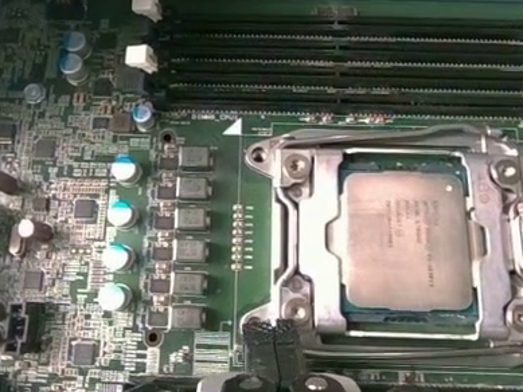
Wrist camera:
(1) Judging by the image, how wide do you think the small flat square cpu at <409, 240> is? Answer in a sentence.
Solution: I'd put it at 0.044 meters.
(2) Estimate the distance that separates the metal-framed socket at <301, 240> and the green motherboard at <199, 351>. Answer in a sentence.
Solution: I get 0.047 meters.
